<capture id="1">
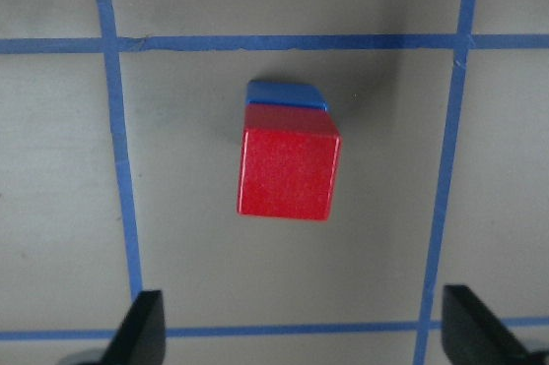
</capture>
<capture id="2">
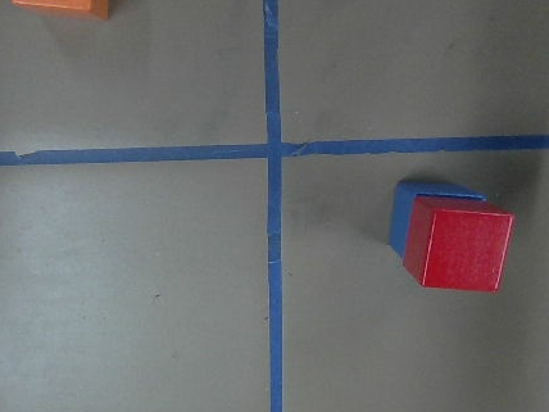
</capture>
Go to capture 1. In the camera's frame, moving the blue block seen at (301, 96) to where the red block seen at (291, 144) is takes 0.9 centimeters to the left, 2.9 centimeters down and 5.7 centimeters back.
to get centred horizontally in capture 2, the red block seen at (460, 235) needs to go left.
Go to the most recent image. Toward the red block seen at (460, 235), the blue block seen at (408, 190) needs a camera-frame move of 1.6 centimeters to the right, 3.6 centimeters down and 5.5 centimeters back.
